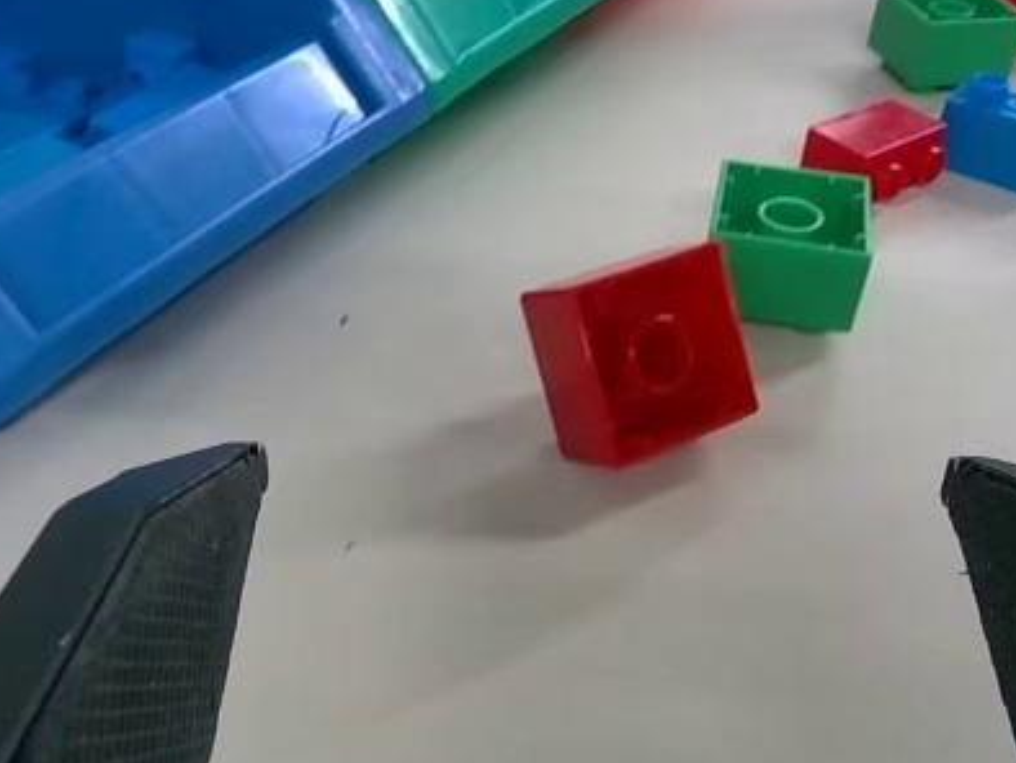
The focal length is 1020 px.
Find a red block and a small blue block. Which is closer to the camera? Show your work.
Red block: at (643, 354), depth ≈ 17.7 cm
Small blue block: at (1009, 140), depth ≈ 26.0 cm
Compare the depths: 17.7 < 26.0
Closer: red block
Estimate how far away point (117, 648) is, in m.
0.068
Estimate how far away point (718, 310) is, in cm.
18.1
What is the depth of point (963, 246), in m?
0.251
